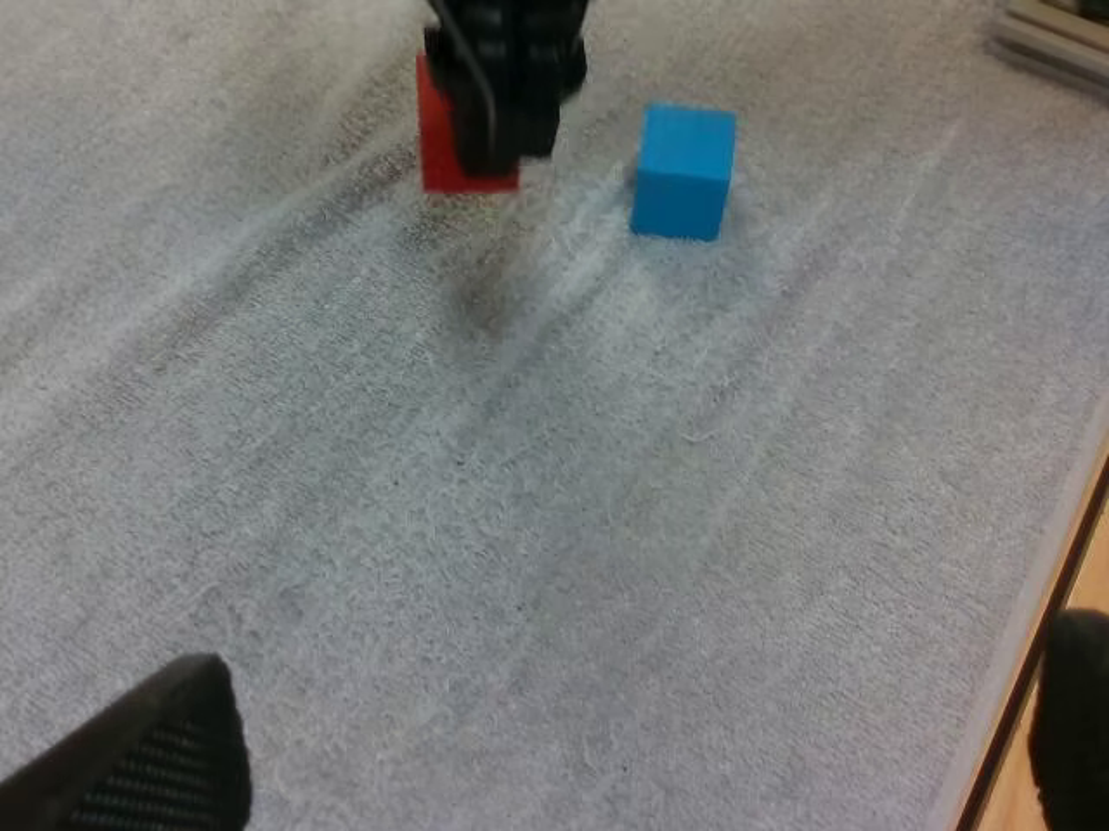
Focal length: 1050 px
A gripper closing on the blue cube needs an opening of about 38 millimeters.
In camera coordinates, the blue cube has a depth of 435 millimeters.
